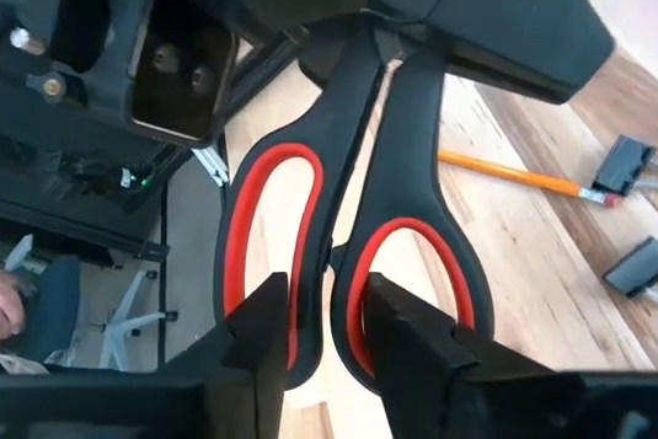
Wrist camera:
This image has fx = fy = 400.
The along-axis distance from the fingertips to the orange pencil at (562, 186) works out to 0.16 m.
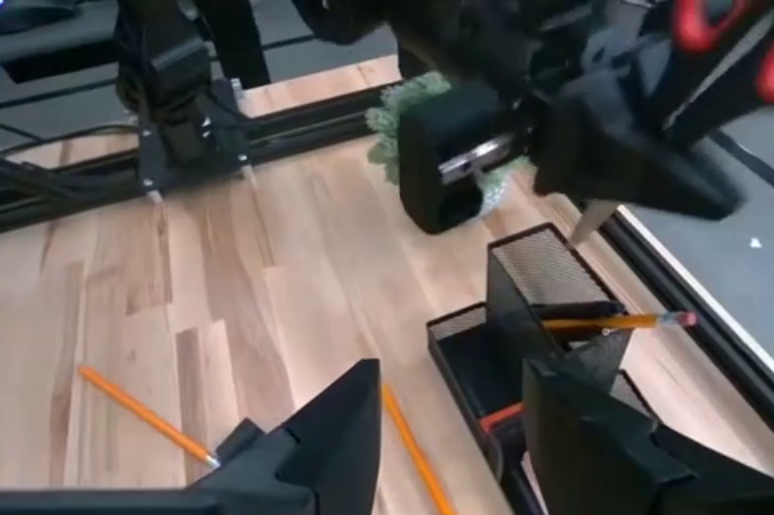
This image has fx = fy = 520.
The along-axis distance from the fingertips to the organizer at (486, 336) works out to 0.28 m.
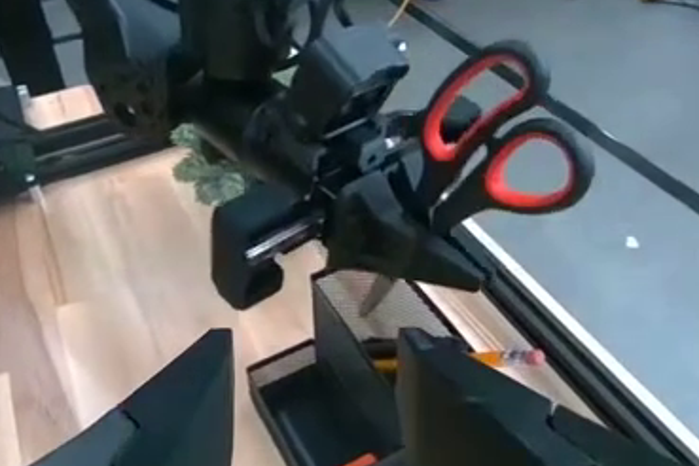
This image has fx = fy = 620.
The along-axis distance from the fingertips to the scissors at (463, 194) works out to 0.19 m.
